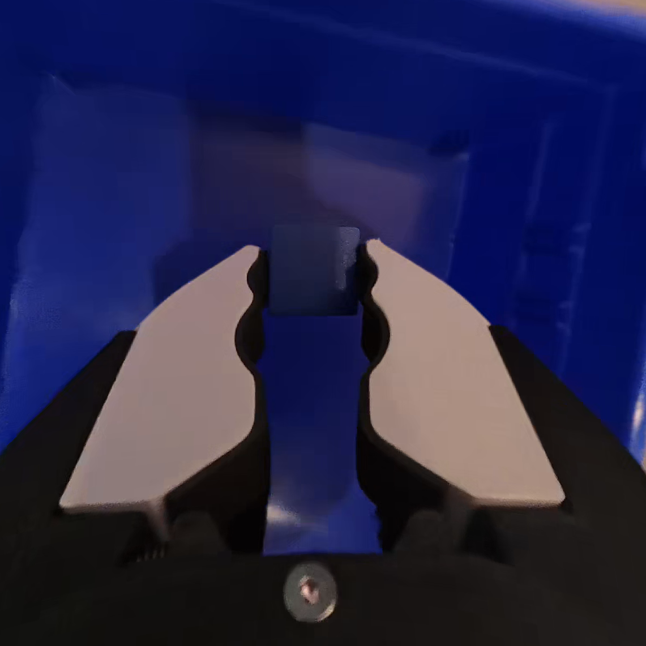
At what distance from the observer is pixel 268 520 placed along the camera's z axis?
0.719 ft

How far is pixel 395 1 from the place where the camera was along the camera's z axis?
0.336ft

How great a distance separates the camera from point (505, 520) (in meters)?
0.065

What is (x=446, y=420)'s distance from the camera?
0.077 metres

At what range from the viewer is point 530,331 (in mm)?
154

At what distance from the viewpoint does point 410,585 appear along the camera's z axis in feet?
0.179

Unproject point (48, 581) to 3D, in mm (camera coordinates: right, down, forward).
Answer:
(-33, 30, 58)

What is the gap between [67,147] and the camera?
0.587 feet

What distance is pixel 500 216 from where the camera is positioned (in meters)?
0.173

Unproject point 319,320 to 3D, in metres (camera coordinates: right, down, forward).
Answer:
(-0.002, -0.003, 0.205)

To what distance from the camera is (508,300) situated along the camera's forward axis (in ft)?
0.542

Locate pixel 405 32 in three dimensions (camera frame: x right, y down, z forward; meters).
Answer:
(0.022, -0.078, 0.114)
